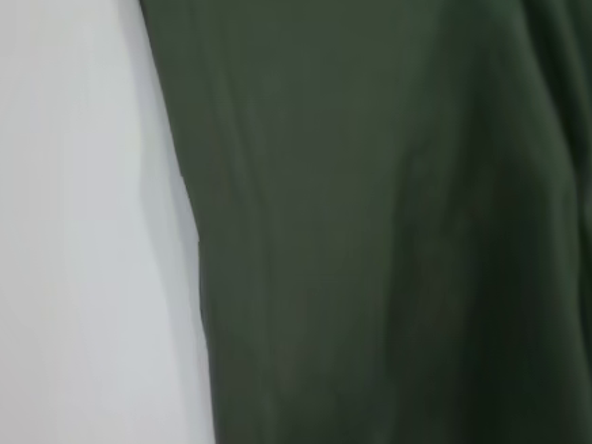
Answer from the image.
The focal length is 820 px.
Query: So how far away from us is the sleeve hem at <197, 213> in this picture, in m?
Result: 0.218 metres
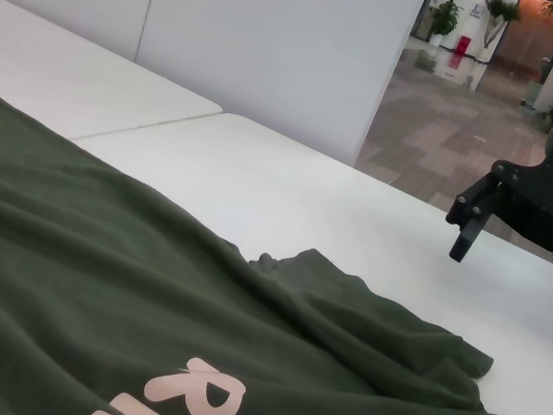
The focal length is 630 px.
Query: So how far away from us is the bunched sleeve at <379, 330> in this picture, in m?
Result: 0.446 metres
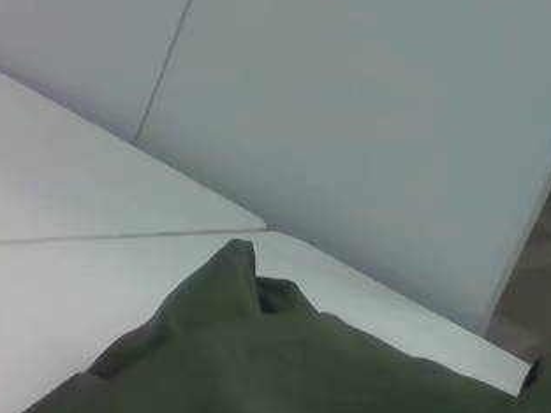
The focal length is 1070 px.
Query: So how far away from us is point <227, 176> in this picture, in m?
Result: 1.023 metres
